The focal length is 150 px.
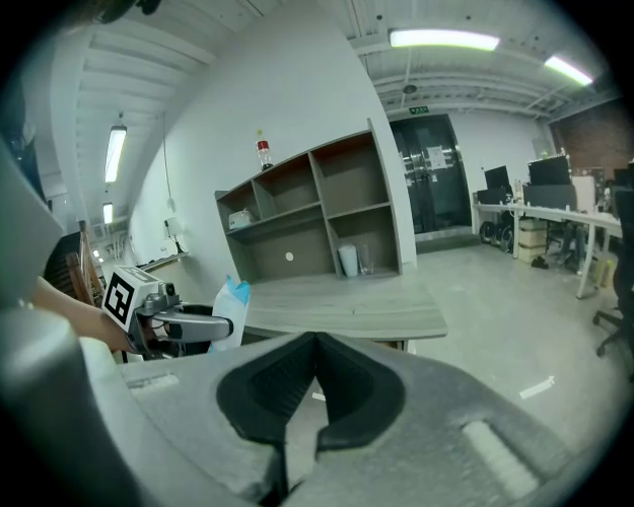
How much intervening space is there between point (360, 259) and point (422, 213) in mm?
2983

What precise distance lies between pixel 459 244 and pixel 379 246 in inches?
115.35

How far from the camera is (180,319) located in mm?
136

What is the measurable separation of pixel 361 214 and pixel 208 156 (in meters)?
1.15

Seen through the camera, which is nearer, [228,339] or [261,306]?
[228,339]

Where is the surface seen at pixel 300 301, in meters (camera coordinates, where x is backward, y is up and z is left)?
(-0.561, -0.182, 0.061)

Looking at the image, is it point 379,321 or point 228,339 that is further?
point 379,321

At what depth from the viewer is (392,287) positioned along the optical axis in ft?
1.61

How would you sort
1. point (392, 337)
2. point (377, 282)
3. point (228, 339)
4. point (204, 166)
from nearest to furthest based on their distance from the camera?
point (228, 339)
point (392, 337)
point (377, 282)
point (204, 166)

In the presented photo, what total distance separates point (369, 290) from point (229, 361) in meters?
0.51

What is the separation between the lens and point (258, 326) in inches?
17.87

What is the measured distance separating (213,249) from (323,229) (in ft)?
3.03

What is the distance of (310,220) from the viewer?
0.76 meters

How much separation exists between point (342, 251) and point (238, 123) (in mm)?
1006

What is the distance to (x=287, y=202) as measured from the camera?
2.529 feet

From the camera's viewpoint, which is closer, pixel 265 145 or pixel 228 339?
pixel 228 339

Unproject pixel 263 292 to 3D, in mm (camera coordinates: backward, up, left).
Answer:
(-735, -197, 270)

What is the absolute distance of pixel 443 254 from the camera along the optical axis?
89.54 inches

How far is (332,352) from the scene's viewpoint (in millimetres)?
86

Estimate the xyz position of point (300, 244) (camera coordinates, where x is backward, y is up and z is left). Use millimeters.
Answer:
(-824, 47, 88)

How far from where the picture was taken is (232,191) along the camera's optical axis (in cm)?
73.6

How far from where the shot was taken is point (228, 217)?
0.85 metres

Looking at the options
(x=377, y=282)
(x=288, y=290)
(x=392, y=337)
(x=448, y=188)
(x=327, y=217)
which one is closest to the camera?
(x=392, y=337)
